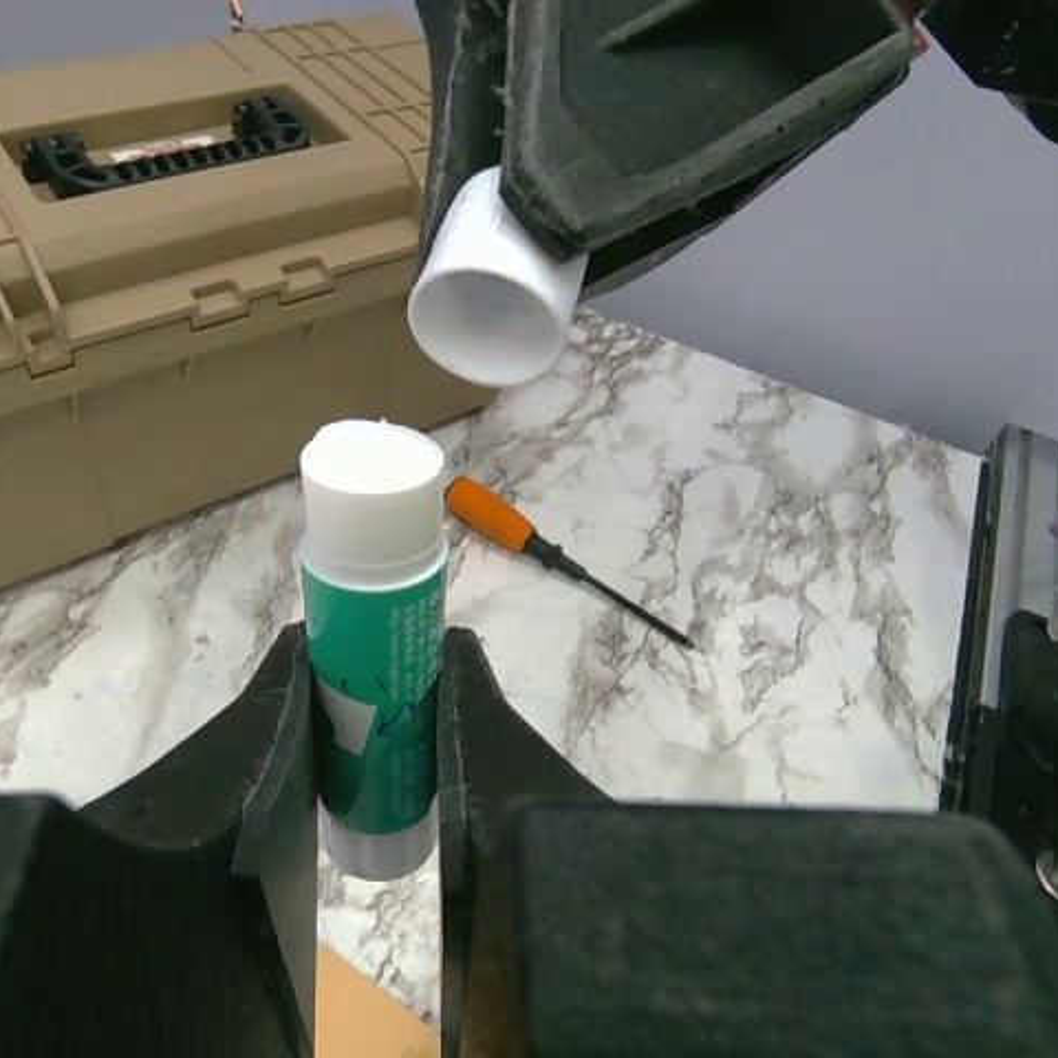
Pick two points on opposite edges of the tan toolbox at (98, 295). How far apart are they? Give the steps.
True span ≈ 27.3 cm
Edge pixels: (56, 66), (141, 528)
Span in pixels = √((141 - 56)² + (528 - 66)²) = 470 px
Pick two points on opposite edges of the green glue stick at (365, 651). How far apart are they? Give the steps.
True span ≈ 1.8 cm
Edge pixels: (309, 651), (441, 651)
Span in pixels = 441 - 309 = 132 px
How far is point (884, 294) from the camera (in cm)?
68.4
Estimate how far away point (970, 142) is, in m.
0.59
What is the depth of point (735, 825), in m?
0.03
